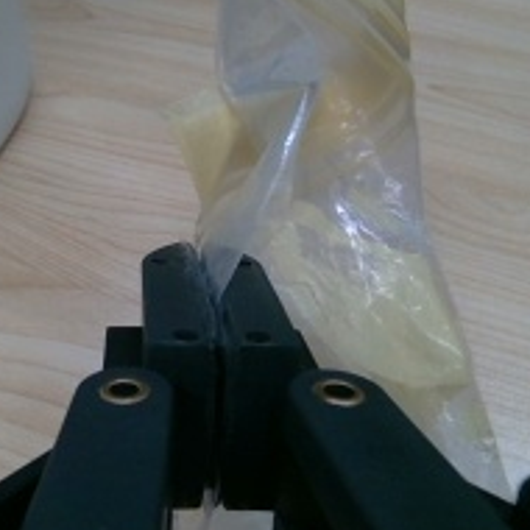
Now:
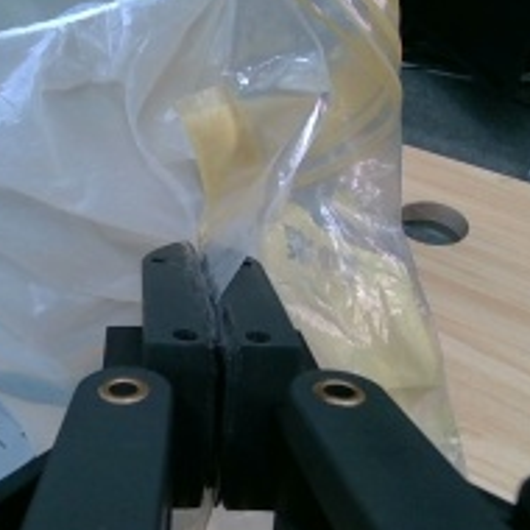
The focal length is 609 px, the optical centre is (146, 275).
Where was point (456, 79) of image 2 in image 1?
out of view
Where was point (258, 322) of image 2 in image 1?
on the gripper
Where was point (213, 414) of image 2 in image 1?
on the gripper
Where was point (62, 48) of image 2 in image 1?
out of view
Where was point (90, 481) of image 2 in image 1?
on the gripper
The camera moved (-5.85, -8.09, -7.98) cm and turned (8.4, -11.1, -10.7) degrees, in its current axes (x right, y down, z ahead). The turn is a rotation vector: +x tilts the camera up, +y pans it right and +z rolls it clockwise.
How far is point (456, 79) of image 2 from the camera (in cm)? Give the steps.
Match in image 1: out of view, so can't triangulate
Depth ≈ 177.2 cm
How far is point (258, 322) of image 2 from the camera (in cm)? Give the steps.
Match in image 1: it moves with the camera, so can't triangulate
Depth ≈ 8.7 cm
